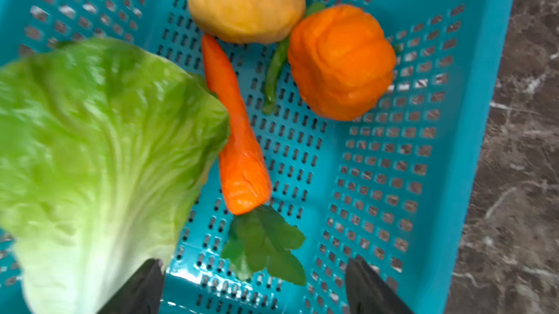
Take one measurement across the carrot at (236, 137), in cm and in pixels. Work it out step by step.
Actual span ≈ 13.1 cm
Edges: (217, 43), (251, 210)
Span in pixels = √((251 − 217)² + (210 − 43)²) = 170 px
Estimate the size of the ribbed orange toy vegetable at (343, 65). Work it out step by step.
Actual span ≈ 7.4 cm
Edges: (317, 12), (366, 111)
Span in pixels = √((366 − 317)² + (111 − 12)²) = 110 px
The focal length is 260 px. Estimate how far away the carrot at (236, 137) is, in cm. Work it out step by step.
Distance from the camera = focal length × actual span / span in pixels = 260 × 13.1 / 170 = 20.0 cm
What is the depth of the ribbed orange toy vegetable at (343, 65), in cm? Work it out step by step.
Distance from the camera = focal length × actual span / span in pixels = 260 × 7.4 / 110 = 17.5 cm
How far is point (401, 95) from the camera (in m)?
0.182
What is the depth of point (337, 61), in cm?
16.6
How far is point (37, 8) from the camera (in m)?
0.143
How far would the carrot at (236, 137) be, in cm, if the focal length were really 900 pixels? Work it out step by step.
Distance from the camera = focal length × actual span / span in pixels = 900 × 13.1 / 170 = 69.4 cm
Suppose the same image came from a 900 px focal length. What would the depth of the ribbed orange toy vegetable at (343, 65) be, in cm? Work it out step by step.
Distance from the camera = focal length × actual span / span in pixels = 900 × 7.4 / 110 = 60.5 cm
